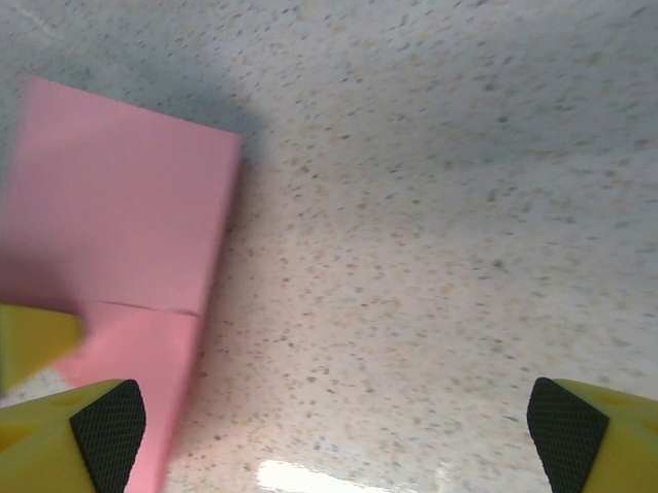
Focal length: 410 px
Query: Farther one, the speckled beige desk located at column 463, row 205 or the spot at column 190, row 438?
Result: spot at column 190, row 438
Query: depth of the spot at column 492, row 24
Give it in millimetres.
Result: 194
Query: How far away does the spot at column 149, row 357 sit from the point where this was shot? Give it in millimetres.
Result: 195
